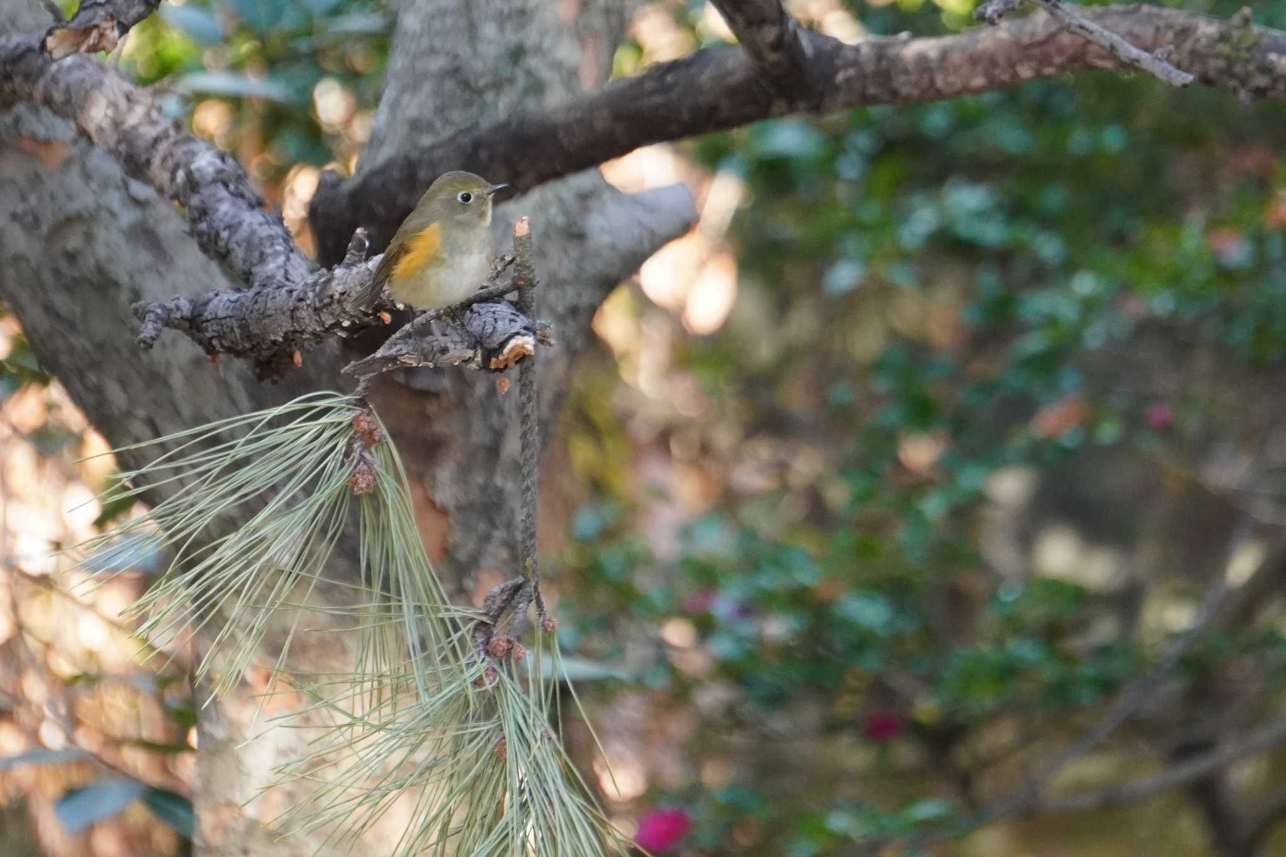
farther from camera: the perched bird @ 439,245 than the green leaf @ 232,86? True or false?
false
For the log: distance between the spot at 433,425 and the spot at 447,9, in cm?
36.0 centimetres
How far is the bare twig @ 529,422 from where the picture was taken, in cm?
103.6 centimetres
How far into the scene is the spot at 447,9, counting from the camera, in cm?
153.5 centimetres
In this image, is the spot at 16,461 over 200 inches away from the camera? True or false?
false
